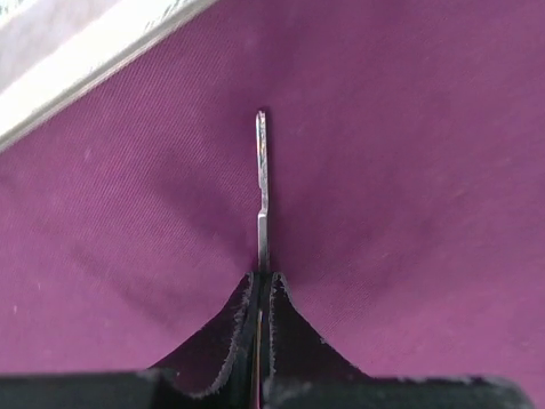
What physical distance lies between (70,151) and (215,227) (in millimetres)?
48

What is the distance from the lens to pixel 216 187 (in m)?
0.135

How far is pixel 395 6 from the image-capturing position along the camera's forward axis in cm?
10.5

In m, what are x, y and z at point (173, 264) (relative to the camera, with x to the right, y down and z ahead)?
(-0.034, 0.020, 0.152)

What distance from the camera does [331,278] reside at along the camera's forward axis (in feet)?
0.504

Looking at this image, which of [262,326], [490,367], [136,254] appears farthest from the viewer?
[490,367]

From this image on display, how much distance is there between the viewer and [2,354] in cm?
18.2

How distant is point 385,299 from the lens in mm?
159

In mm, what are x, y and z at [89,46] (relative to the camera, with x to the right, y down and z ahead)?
(-46, -40, 113)

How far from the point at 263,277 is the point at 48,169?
72 millimetres

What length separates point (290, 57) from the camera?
113 mm

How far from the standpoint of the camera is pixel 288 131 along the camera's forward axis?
12.4 cm

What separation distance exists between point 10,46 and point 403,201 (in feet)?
0.379

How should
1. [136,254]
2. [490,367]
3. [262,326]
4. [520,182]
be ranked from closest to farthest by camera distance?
1. [262,326]
2. [520,182]
3. [136,254]
4. [490,367]

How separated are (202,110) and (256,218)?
0.038 metres

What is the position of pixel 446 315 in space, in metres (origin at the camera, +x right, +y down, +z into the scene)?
(0.064, 0.041, 0.162)

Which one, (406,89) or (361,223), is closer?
(406,89)

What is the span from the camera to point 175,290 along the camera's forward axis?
15.9 centimetres

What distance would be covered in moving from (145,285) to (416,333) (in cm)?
10.2

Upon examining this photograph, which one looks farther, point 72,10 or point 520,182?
point 520,182

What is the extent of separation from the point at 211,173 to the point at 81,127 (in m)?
0.038

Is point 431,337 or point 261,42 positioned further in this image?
point 431,337

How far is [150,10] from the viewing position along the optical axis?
0.107 m
